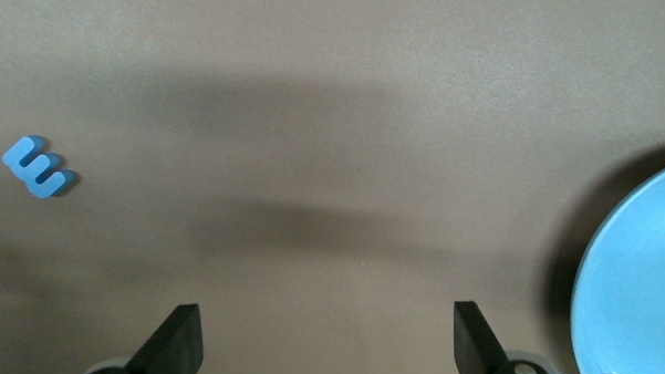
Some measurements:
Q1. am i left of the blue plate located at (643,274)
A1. Yes

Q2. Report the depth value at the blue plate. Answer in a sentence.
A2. It's roughly 25.7 centimetres from the lens.

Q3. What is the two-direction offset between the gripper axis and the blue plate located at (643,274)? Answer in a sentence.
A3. You'd move 18.6 centimetres right and 2.5 centimetres down.

